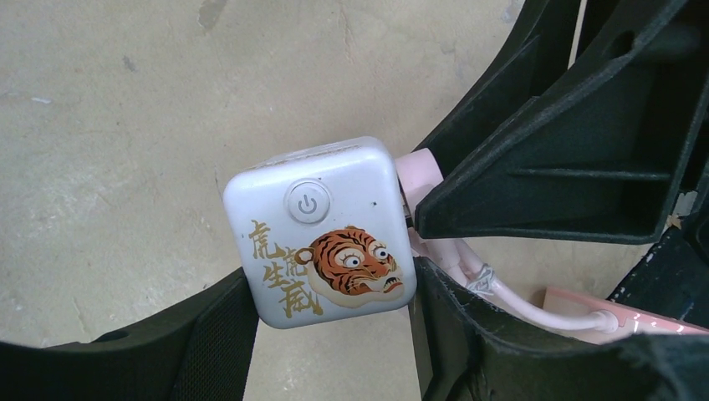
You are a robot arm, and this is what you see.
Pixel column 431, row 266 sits 13 cm from the camera.
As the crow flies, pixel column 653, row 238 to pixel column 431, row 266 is 7 cm.
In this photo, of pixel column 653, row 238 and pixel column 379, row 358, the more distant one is pixel column 379, row 358.
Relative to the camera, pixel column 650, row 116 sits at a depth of 11 cm.
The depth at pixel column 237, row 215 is 11 cm.
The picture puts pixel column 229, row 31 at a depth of 24 cm.
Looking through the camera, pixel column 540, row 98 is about 12 cm away.
